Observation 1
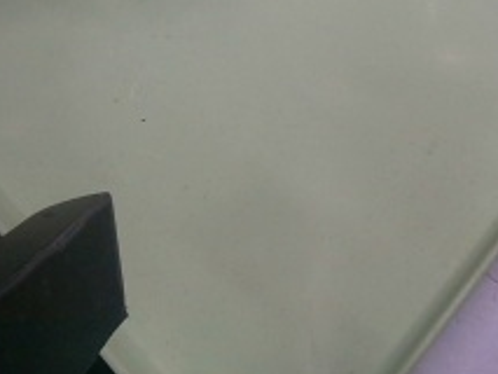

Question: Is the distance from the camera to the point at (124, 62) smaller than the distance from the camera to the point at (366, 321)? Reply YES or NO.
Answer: NO

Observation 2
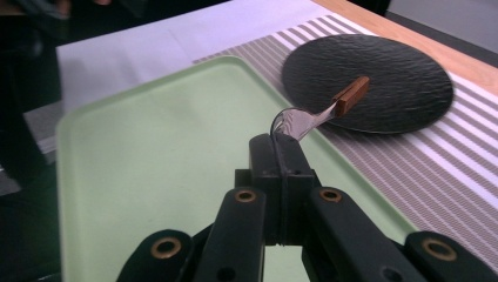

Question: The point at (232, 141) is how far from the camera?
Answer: 11.7in.

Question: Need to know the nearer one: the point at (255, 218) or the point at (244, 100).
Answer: The point at (255, 218) is closest.

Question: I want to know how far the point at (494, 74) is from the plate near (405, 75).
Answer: Straight line: 6.0in.

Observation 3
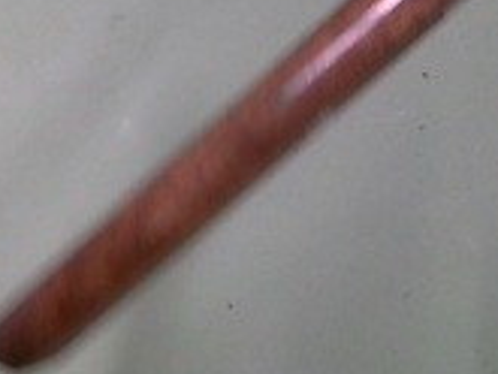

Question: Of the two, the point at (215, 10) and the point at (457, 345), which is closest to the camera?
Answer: The point at (457, 345) is in front.

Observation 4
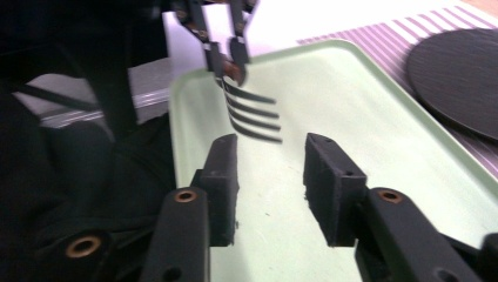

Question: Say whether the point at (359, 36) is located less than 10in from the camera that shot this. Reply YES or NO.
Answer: NO

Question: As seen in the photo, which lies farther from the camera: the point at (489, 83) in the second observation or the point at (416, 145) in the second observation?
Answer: That's the point at (489, 83) in the second observation.

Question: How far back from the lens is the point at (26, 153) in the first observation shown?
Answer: The depth is 9.7in.

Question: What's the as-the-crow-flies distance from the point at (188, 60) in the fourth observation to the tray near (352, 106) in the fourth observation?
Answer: Around 9.8in.

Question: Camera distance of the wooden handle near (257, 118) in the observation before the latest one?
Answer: Depth: 3.7in.

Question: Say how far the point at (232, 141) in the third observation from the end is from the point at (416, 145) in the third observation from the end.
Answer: approx 8.0in

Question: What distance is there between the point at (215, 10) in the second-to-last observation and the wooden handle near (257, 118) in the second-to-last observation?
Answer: I get 5.3in.

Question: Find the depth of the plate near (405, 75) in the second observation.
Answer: I'd estimate 13.3in.

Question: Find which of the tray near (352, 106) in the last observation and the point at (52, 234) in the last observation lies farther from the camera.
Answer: It would be the tray near (352, 106) in the last observation.

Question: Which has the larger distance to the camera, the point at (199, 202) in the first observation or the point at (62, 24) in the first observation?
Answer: The point at (62, 24) in the first observation is the more distant one.

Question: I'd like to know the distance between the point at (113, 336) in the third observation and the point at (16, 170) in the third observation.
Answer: roughly 2.2in

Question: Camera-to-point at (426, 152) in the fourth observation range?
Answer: Depth: 9.8in.

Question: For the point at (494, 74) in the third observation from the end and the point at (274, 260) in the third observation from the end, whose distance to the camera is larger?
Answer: The point at (494, 74) in the third observation from the end lies farther out.

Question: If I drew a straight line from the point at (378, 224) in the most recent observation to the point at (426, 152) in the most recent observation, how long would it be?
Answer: Around 9.4in, point to point.

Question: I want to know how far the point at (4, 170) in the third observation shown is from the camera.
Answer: The camera is 7.5in from the point at (4, 170) in the third observation shown.

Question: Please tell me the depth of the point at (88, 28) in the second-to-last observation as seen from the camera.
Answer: The point at (88, 28) in the second-to-last observation sits about 8.3in away.

